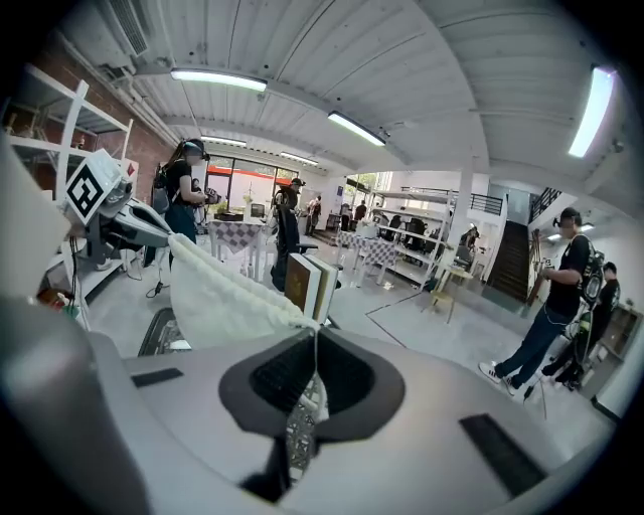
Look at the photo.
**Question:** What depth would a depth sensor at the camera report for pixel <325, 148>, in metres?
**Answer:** 3.77 meters

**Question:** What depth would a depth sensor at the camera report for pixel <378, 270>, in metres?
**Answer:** 3.40 meters

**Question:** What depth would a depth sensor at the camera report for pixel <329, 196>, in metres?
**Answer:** 4.95 meters

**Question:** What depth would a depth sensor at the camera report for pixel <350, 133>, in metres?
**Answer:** 2.73 meters

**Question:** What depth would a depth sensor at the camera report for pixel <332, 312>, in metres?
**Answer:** 1.70 meters

